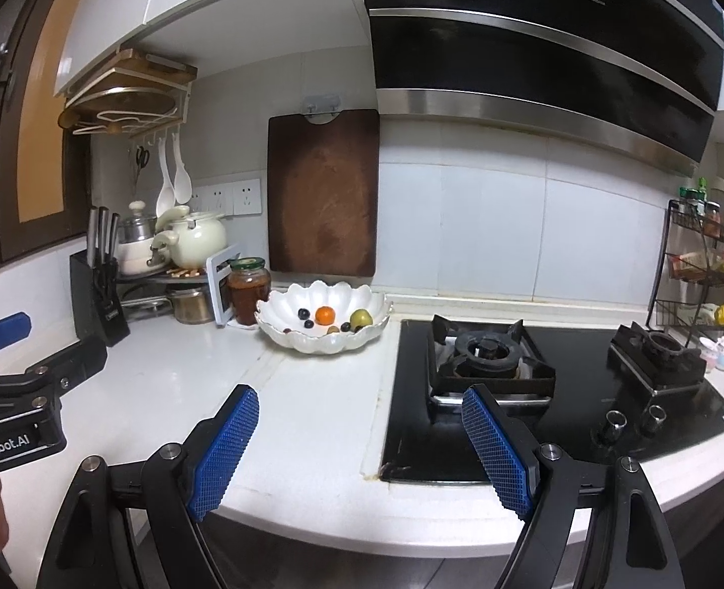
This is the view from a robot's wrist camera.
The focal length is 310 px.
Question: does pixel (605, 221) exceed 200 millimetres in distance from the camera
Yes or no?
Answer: yes

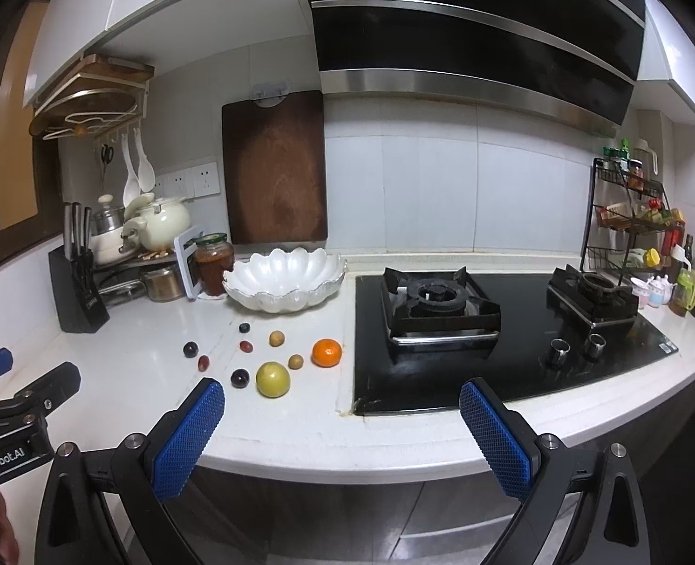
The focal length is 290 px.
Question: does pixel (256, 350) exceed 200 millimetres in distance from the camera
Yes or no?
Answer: yes

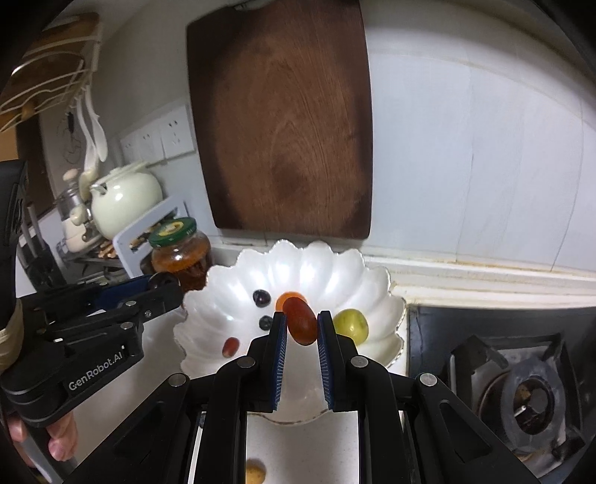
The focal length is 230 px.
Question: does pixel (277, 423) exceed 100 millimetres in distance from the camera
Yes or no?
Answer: yes

